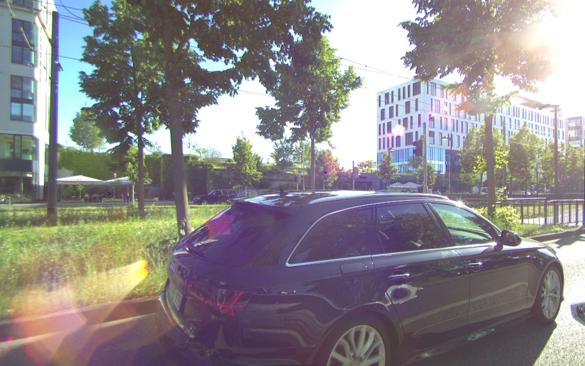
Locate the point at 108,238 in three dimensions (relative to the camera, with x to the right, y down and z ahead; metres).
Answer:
(-3.60, 0.99, 5.78)

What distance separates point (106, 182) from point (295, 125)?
32.9 metres

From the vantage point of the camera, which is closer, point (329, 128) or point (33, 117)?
point (329, 128)

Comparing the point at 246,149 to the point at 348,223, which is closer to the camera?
the point at 348,223

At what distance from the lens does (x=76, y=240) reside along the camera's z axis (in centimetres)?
584

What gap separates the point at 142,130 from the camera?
16164mm

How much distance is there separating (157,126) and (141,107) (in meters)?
2.74

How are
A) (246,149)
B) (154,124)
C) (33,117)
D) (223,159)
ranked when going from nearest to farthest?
(154,124), (246,149), (33,117), (223,159)

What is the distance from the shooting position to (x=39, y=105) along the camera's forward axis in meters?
34.1

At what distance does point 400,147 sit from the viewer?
69335mm

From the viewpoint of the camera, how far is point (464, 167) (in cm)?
2997

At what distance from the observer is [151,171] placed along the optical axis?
48059 mm

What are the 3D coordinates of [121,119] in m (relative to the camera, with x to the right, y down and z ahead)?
(-9.19, -3.36, 15.87)

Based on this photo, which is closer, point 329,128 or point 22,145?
point 329,128

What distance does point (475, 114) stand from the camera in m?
9.31

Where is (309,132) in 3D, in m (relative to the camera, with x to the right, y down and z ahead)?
(0.99, -3.32, 19.77)

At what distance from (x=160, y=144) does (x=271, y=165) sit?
25.1 meters

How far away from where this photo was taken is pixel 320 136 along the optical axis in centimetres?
1915

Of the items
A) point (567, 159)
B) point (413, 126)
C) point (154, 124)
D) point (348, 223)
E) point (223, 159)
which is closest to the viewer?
point (348, 223)

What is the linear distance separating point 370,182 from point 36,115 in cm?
6249

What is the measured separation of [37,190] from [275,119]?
107 feet

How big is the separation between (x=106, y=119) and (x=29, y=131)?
26.4 metres

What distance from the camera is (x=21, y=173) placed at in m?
31.7
